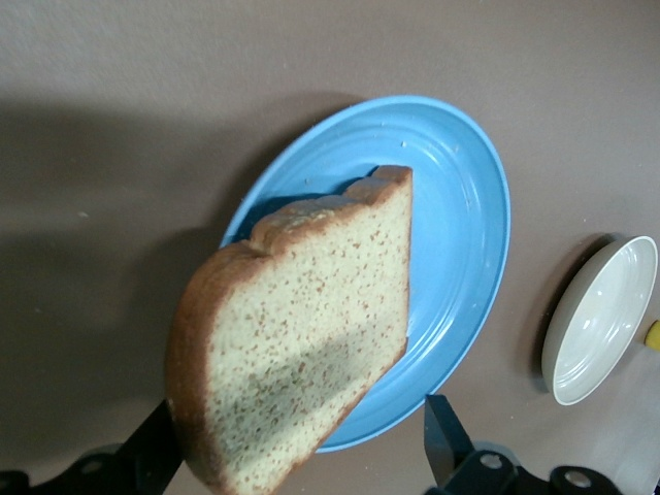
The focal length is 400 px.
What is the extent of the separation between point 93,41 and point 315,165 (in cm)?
9.3

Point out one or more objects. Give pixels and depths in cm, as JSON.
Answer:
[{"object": "sky-blue plate", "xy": [465, 207], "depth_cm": 24.8}, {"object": "slice", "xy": [299, 330], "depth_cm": 14.8}]

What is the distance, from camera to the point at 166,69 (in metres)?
0.145

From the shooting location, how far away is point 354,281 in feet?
0.540

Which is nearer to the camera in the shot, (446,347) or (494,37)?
(494,37)

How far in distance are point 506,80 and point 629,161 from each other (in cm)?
22.8

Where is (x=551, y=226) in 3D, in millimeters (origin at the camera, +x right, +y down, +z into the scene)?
(188, -22, 342)

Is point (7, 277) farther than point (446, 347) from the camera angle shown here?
No

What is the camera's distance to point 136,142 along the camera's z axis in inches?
5.82

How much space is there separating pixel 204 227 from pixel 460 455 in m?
0.129

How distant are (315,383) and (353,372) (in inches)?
1.00

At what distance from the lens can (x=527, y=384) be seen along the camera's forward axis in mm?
427

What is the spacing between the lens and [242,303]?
12.6 centimetres

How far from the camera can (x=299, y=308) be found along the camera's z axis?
0.145 meters

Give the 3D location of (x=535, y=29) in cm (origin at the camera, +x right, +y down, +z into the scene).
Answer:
(12.8, -14.1, 25.0)

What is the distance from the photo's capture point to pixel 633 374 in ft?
2.183

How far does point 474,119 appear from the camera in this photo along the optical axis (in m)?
0.246

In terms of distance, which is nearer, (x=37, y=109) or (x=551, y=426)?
(x=37, y=109)
